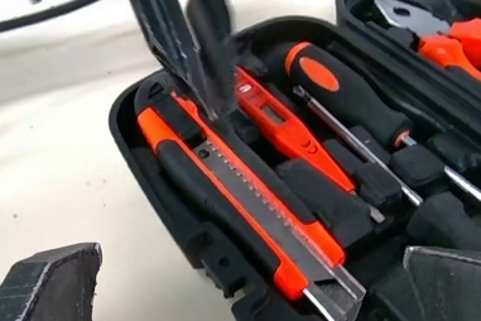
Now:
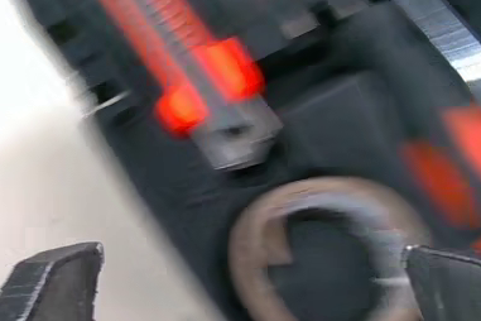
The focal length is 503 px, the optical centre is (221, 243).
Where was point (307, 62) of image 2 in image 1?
[387, 241]
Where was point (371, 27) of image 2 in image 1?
[435, 211]
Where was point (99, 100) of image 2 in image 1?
[232, 290]
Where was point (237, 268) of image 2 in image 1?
out of view
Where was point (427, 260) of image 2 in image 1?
on the gripper
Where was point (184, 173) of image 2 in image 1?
out of view
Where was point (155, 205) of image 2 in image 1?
out of view
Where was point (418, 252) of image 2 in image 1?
on the gripper
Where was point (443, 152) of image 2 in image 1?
out of view
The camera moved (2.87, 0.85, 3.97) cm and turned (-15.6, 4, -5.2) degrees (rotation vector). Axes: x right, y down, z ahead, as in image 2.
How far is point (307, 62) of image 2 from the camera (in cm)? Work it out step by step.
Same point in image 1: (387, 241)
Lens distortion: small
Corrected for the turn = (387, 241) rotated by (15.6, -4, 5.2) degrees = (360, 116)
Disparity in y = 116 − 62 = 54 px
Pixels from centre = 116 − 243 = -127 px
Depth = (focal length × move down − pixels from centre × move ahead) / disparity = (503 × 0.85 − (-127) × 3.97) / 54 = (427.55 − (-504.19)) / 54 = 931.74 / 54 = 17.3 cm
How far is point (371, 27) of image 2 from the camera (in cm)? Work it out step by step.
Same point in image 1: (435, 211)
Lens distortion: small
Corrected for the turn = (435, 211) rotated by (15.6, -4, 5.2) degrees = (412, 90)
Disparity in y = 90 − 27 = 63 px
Pixels from centre = 90 − 243 = -153 px
Depth = (focal length × move down − pixels from centre × move ahead) / disparity = (503 × 0.85 − (-153) × 3.97) / 63 = (427.55 − (-607.41)) / 63 = 1034.96 / 63 = 16.4 cm
